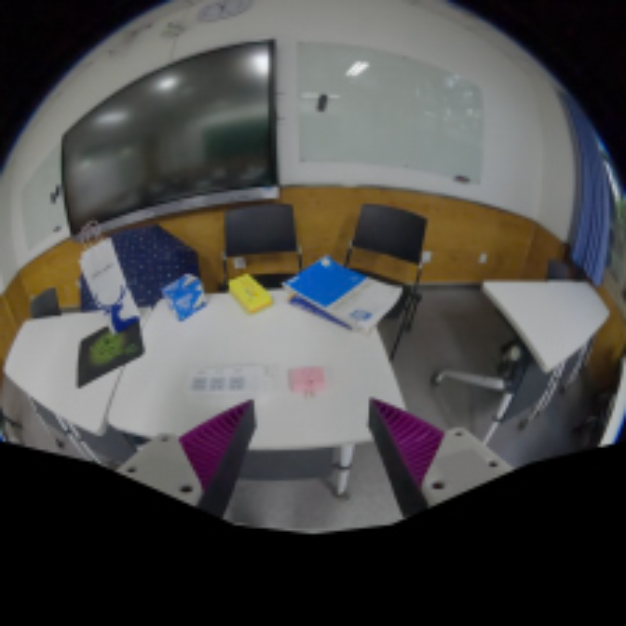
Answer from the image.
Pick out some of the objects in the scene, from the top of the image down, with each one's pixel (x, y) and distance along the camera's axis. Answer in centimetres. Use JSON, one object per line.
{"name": "black chair", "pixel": [258, 227], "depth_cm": 136.6}
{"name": "black chair", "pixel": [384, 230], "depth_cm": 139.5}
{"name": "blue folder", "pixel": [325, 280], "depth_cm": 77.9}
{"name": "yellow box", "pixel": [244, 289], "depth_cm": 72.9}
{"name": "blue and white box", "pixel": [185, 297], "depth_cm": 65.1}
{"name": "blue folder", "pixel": [300, 303], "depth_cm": 71.1}
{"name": "white paper booklet", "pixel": [364, 306], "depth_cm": 67.9}
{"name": "pink sticky note pad", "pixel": [308, 378], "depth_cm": 50.6}

